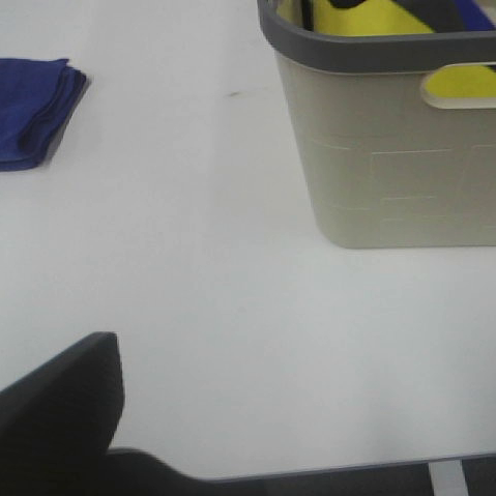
In the pointing direction, the distance still to close between the jaws and the yellow towel at (374, 18) is 14.1 inches.
To line up with the yellow towel at (374, 18), the gripper must shift right.
